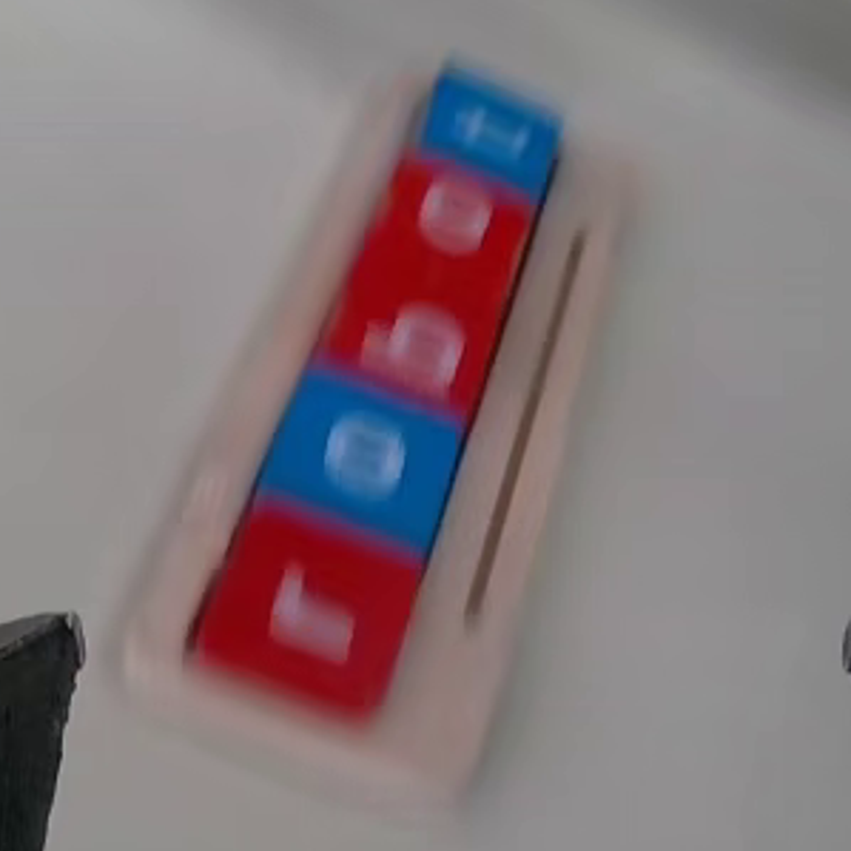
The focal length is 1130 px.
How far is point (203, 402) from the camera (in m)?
0.196
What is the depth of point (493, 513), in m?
0.194
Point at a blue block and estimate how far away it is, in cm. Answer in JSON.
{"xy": [360, 456], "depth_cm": 18.8}
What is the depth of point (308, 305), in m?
0.211
